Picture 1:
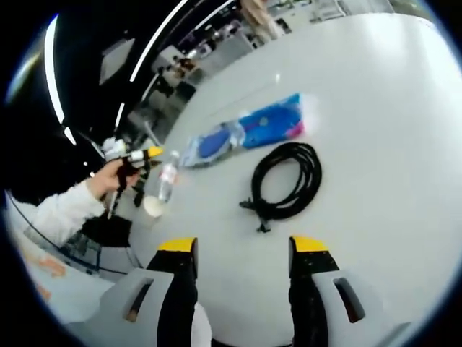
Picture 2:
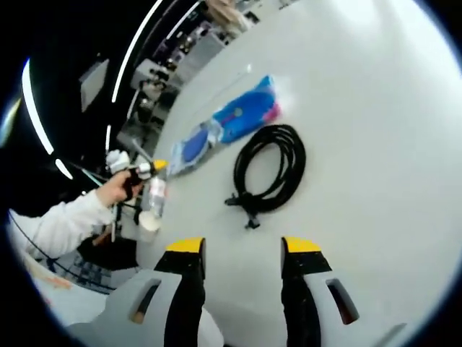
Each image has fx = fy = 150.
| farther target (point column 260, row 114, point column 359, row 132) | point column 260, row 114 |
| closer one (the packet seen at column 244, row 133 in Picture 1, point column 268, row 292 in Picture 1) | point column 268, row 292 in Picture 1 |
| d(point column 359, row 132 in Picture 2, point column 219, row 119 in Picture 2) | 23.0 centimeters |
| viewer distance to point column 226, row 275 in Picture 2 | 17.2 centimeters |
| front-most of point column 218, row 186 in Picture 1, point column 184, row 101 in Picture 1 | point column 218, row 186 in Picture 1 |
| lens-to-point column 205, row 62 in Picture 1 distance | 97.8 centimeters |
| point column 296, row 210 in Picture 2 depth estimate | 14.5 centimeters |
